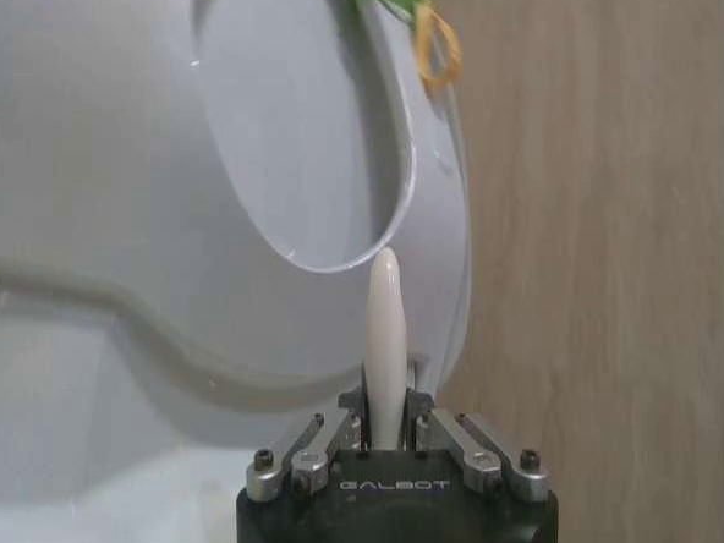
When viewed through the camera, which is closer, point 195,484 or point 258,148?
point 195,484

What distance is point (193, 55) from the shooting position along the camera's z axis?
0.242 m

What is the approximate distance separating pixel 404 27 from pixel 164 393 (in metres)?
0.356

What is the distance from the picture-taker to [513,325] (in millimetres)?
656

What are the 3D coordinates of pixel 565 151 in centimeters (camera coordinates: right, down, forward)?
(33.4, -14.8, 64.3)

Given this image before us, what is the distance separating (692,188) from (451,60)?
35.9 cm

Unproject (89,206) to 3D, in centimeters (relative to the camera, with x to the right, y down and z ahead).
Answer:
(-14.4, -2.6, 21.3)

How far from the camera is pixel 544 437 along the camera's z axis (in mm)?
585

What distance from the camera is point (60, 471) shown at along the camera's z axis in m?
0.213

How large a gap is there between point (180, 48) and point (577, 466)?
59.6 cm

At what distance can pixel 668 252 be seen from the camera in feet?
1.676

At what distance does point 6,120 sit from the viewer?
19.1 cm

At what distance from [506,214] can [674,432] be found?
346 mm

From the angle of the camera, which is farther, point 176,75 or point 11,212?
point 176,75

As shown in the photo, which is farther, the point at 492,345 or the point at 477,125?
the point at 477,125

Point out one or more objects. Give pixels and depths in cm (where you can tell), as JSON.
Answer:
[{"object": "white handle", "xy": [385, 330]}, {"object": "lid", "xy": [121, 165], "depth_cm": 21.8}]

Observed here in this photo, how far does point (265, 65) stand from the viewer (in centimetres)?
36.6

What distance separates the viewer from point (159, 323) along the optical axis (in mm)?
247
